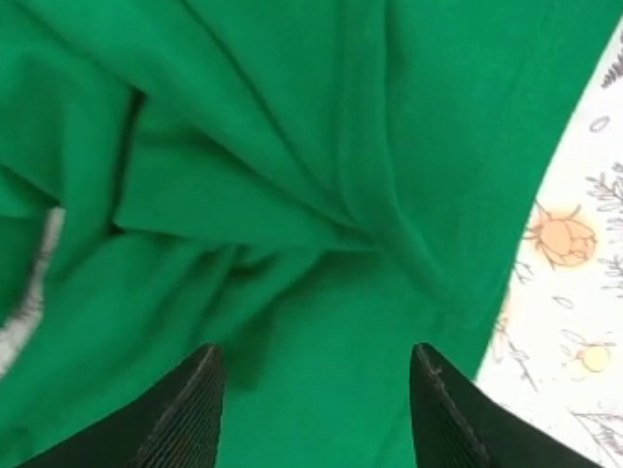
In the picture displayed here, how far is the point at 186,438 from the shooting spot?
0.107 meters

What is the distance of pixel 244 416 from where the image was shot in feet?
0.825

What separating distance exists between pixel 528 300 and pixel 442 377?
142 mm

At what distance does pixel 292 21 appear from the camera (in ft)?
0.599

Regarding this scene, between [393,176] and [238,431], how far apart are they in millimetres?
113

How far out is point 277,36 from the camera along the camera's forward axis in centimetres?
18.3

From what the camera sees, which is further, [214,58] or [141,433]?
[214,58]

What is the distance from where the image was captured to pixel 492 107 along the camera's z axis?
0.642 feet

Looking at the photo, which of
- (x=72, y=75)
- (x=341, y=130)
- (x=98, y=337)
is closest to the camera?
(x=341, y=130)

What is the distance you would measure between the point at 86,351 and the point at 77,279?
2.3cm

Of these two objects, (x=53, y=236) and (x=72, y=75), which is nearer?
(x=72, y=75)

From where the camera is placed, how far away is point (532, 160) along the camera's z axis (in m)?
0.205

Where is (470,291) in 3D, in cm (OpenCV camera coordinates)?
(5.0, 1.8, 22.9)

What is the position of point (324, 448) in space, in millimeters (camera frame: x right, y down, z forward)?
(5, 76, 257)

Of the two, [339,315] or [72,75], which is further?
[339,315]

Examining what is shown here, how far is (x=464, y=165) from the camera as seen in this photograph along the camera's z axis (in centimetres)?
19.7

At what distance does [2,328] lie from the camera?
27.3 centimetres

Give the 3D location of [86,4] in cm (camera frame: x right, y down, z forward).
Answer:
(-5.8, -5.9, 19.4)

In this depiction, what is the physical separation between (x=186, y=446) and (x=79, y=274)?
0.139 m

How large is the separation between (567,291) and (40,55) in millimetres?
181

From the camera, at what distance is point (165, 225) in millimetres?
217

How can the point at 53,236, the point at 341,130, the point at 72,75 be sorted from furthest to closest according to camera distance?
1. the point at 53,236
2. the point at 72,75
3. the point at 341,130
